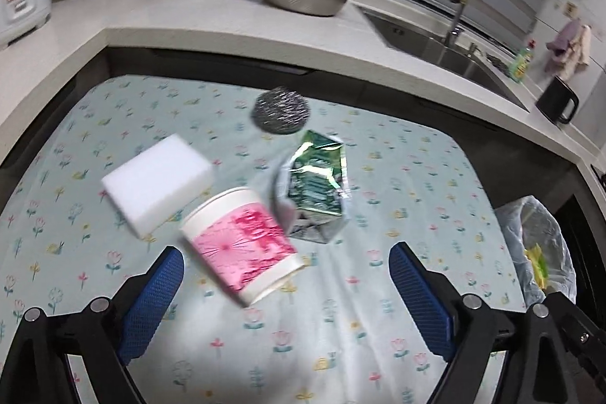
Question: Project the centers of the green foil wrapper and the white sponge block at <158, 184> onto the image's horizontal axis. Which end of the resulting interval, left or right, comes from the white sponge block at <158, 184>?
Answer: Left

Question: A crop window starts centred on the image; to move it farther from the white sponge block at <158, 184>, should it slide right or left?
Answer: Right

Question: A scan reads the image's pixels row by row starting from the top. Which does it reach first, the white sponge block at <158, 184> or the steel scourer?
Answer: The steel scourer

